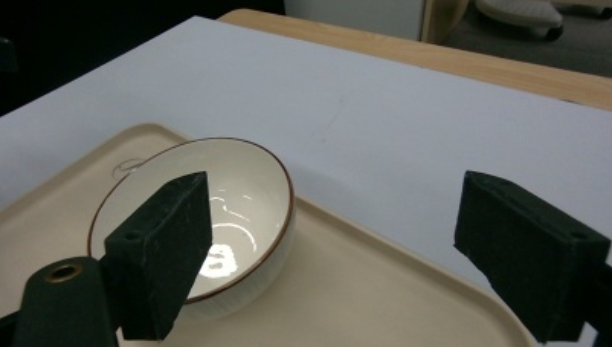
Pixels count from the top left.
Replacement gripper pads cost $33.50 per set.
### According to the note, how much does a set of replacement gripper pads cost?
A set of replacement gripper pads costs $33.50.

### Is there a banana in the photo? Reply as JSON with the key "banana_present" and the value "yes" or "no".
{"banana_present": "no"}

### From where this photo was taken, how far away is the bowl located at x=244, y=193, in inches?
8.8 inches

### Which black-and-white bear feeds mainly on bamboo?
The giant panda

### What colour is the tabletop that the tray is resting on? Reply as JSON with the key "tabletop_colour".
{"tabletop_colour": "white"}

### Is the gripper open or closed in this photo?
The gripper is open.

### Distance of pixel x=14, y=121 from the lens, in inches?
15.5 inches

